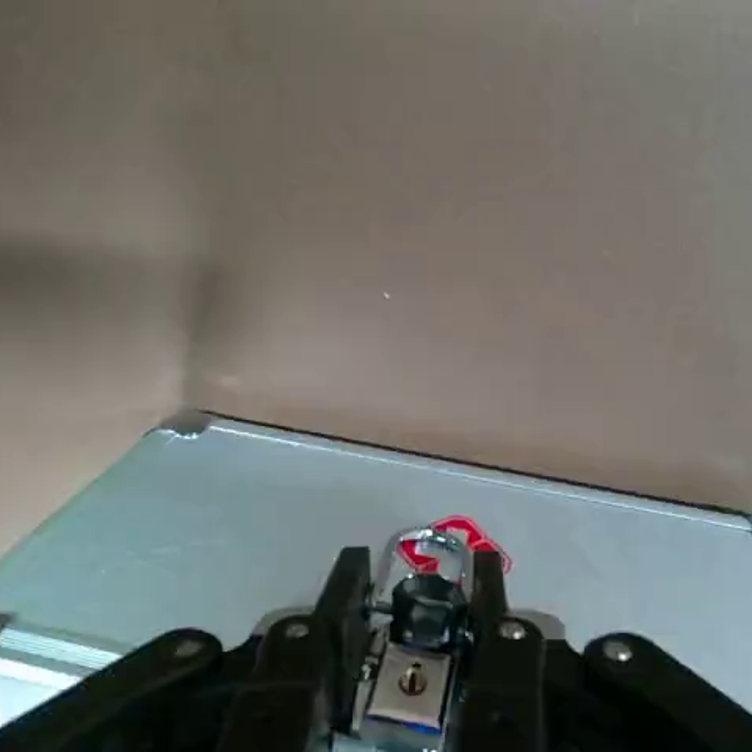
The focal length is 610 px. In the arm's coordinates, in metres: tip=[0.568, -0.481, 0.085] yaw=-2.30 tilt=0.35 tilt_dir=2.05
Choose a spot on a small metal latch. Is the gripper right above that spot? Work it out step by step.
Small metal latch: pixel (409, 690)
Going straight down, the gripper lands at: (423, 581)
Error right in the image ~ 0.004 m
Error up in the image ~ 0.003 m
Image right, in the arm's axes = (cos(yaw), sin(yaw)) = (cos(-2.30), sin(-2.30)) = (-0.666, -0.746)
Image up, in the arm's axes = (-sin(yaw), cos(yaw)) = (0.746, -0.666)
Move = error right * image right + error up * image up = 0.004 * (-0.666, -0.746) + 0.003 * (0.746, -0.666) = (0.000, -0.005) m
New position = tip + move = (0.568, -0.481) + (0.000, -0.005) = (0.568, -0.486) m
Length of the move = sqrt(0.000**2 + (-0.005)**2) = 0.005 m
Lined up (within 0.02 m)? 0.005 < 0.02, so yes
